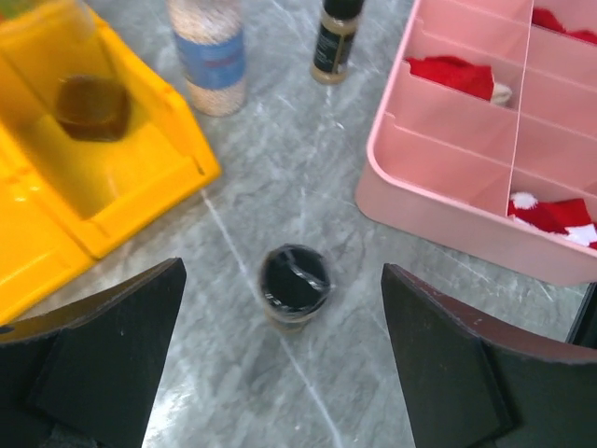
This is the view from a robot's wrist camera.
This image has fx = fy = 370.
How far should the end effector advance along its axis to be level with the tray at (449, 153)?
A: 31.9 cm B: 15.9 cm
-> B
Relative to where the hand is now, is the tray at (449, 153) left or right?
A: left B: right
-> B
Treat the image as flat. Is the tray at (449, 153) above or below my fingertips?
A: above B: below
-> A
